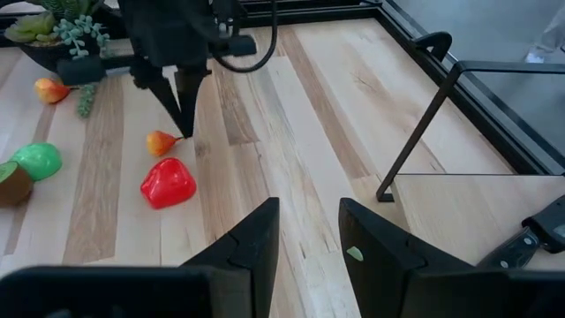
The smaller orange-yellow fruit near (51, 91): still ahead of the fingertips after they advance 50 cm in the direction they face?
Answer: no
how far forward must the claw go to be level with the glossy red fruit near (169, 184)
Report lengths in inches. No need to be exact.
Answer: I'd say 7 in.
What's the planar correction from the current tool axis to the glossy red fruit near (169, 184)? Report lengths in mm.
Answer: The alignment correction needed for the glossy red fruit near (169, 184) in the tool frame is 131 mm to the left and 75 mm down.
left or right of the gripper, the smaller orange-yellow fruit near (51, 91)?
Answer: left
